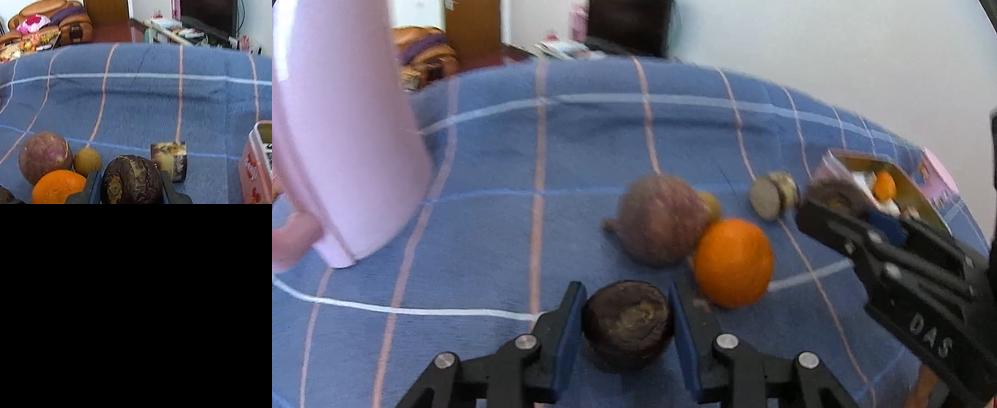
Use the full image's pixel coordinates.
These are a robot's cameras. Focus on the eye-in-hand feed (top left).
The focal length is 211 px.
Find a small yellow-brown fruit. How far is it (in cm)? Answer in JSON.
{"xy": [88, 160], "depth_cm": 17.5}
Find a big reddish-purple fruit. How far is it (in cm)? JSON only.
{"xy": [45, 162], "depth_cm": 15.4}
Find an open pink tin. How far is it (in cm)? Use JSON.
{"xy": [254, 181], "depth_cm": 13.1}
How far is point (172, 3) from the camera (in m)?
1.982
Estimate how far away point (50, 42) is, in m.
1.814
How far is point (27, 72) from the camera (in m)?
0.302
